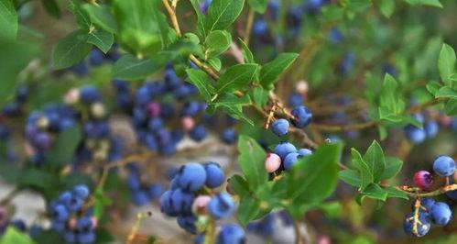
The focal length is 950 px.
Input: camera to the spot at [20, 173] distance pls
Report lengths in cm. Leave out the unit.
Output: 66.8
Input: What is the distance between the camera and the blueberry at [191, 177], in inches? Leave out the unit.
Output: 17.6
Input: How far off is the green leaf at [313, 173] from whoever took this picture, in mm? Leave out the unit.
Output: 407
